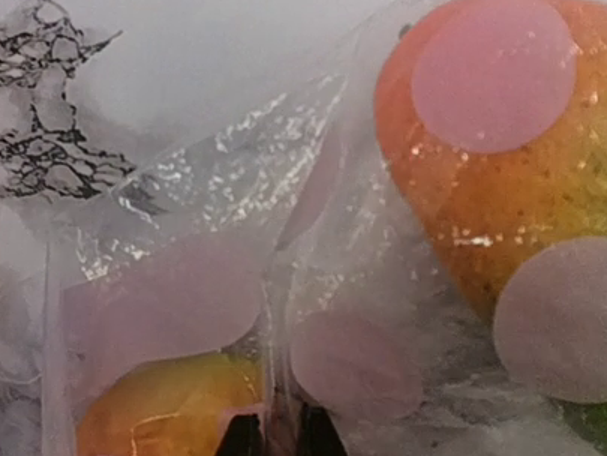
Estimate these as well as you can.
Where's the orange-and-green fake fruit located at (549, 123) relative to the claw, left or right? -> Right
